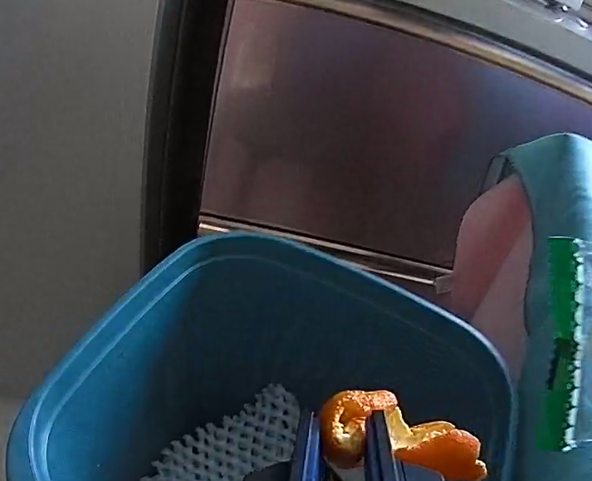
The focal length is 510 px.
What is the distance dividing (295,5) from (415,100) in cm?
17.2

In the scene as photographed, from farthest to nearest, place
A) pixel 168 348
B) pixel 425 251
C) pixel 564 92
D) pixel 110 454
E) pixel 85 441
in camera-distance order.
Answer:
pixel 425 251 > pixel 564 92 > pixel 168 348 > pixel 110 454 > pixel 85 441

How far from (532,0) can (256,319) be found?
2.057 feet

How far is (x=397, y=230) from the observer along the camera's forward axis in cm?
66.2

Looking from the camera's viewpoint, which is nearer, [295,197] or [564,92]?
[564,92]

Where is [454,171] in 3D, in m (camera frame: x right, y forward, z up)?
(0.192, 0.601, 0.087)

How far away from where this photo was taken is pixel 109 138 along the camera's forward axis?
1.662 ft

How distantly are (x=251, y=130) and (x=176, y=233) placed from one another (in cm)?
19.5

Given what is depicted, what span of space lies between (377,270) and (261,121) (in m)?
0.257

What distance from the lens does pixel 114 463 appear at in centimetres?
24.7

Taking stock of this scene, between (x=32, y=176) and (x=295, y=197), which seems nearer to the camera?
(x=32, y=176)

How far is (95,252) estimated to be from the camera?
595 mm

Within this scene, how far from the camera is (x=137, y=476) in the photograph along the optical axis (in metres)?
0.277

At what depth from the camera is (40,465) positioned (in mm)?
158

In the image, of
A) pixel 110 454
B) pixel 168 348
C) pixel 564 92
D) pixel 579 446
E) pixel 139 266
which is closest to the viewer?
pixel 579 446

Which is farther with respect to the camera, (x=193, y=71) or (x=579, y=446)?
(x=193, y=71)

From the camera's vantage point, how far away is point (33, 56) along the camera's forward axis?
1.471 ft

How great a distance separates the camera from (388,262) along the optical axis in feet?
2.259

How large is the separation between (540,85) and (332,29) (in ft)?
0.797

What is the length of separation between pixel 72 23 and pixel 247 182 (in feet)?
0.977

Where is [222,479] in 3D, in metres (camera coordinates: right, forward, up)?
(-0.048, 0.290, -0.146)

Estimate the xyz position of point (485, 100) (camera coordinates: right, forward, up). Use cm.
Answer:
(21.2, 54.3, 16.5)

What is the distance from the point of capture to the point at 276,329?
297 mm
